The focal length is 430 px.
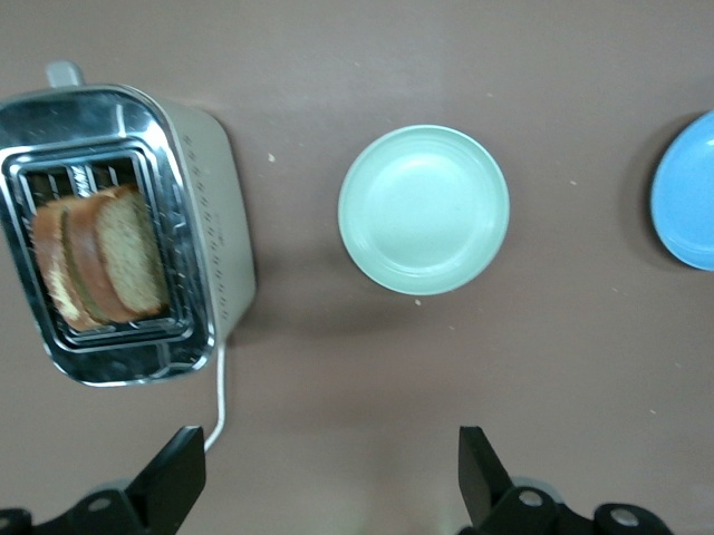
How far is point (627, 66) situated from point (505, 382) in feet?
1.362

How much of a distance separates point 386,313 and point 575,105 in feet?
1.102

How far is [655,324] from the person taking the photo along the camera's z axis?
22.57 inches

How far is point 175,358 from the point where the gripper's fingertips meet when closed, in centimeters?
25.9

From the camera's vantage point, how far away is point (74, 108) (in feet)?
1.053

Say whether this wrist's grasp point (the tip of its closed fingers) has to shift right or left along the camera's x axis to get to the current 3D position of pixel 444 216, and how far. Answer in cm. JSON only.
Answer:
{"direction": "right", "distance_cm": 11.2}

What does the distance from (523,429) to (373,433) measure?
0.701ft

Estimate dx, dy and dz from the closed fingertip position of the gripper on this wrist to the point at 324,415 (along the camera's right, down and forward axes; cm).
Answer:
(-4.0, 13.5, 43.2)

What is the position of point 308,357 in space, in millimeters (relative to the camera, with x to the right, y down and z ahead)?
(-69, 113, 574)

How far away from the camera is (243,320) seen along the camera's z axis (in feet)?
1.835

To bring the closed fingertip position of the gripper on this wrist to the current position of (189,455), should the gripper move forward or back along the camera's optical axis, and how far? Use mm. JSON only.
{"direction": "back", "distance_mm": 28}

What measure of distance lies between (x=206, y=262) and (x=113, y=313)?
0.265ft

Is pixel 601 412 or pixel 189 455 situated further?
pixel 601 412

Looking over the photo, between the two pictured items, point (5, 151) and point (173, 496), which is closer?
point (173, 496)

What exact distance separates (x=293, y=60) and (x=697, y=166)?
19.45 inches

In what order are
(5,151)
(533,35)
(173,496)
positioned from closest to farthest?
(173,496) → (5,151) → (533,35)

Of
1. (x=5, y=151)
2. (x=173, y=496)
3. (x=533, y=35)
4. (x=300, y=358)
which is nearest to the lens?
(x=173, y=496)

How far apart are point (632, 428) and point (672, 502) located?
0.149m

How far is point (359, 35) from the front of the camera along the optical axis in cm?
47.8

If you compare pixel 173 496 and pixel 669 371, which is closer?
pixel 173 496

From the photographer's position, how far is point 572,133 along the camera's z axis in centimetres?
50.9

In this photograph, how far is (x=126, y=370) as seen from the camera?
375mm

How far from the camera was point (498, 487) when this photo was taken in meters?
0.114

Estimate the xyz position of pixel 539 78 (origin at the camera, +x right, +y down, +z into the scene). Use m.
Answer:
(0.206, -0.223, 0.494)

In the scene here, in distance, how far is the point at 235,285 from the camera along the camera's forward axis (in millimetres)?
442

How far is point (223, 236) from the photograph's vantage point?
16.43 inches

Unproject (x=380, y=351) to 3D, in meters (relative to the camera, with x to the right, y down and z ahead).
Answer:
(0.027, 0.105, 0.575)
